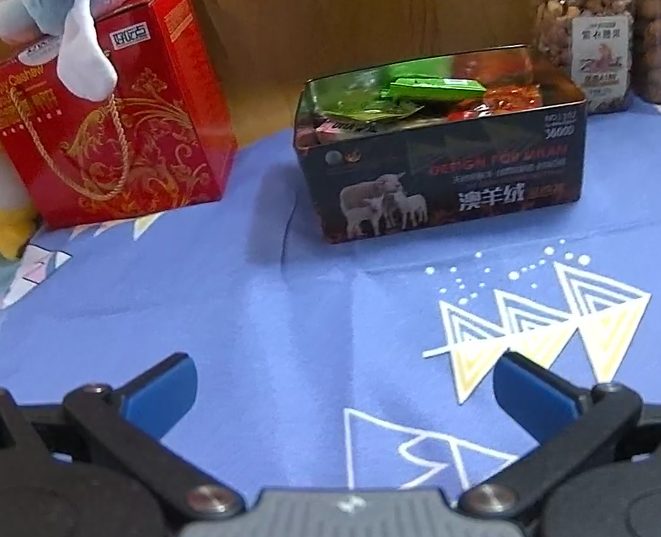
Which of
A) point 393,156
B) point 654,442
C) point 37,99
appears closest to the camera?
point 654,442

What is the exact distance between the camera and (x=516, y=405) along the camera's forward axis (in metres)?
0.12

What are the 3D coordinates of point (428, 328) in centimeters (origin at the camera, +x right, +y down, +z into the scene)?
(5.8, 3.6, 27.7)

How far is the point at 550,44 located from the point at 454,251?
24.1 cm

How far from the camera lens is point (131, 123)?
36.8 centimetres

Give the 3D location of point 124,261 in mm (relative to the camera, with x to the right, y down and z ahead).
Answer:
(-179, -5, 384)

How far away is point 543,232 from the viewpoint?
0.30 meters

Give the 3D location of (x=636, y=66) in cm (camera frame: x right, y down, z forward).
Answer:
(31.2, -20.4, 37.6)

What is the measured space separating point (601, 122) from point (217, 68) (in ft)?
1.30

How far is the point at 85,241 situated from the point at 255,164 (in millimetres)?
182

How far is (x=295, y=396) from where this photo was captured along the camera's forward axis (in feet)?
0.87

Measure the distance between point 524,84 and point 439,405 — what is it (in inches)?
10.81

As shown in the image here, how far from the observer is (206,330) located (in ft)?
1.03

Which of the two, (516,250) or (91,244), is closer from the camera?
(516,250)

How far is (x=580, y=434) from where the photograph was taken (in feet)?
0.24

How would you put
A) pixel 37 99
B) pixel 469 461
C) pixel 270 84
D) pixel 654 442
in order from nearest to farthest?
pixel 654 442 → pixel 469 461 → pixel 37 99 → pixel 270 84

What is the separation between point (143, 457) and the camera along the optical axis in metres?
0.07

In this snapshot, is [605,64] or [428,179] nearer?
[428,179]

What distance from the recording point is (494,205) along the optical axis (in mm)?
323

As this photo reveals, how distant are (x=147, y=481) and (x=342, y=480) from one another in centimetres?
18.4

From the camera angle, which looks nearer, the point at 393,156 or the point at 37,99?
the point at 393,156

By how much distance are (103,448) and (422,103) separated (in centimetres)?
32.1

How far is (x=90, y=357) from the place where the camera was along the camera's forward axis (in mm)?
321
